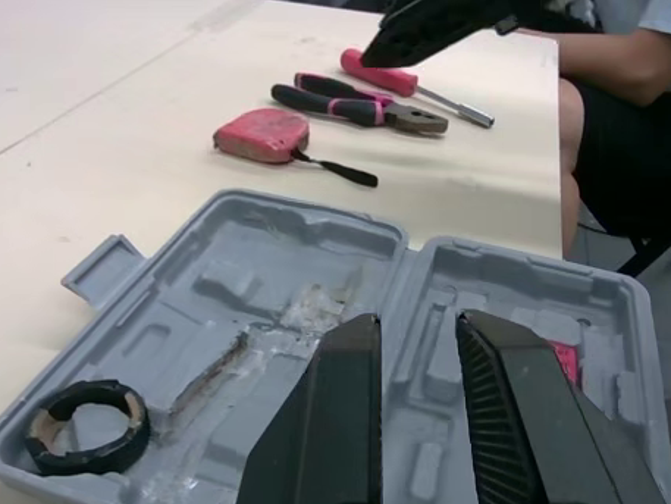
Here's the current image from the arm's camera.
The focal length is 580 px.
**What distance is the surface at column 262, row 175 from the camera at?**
0.41 m

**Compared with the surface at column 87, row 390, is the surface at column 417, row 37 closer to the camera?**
no

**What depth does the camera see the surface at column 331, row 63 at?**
0.60 m

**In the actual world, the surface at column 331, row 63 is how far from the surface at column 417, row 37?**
0.24 m

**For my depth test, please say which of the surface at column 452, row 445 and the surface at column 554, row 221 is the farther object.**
the surface at column 554, row 221

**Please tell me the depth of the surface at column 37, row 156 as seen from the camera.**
0.42 m

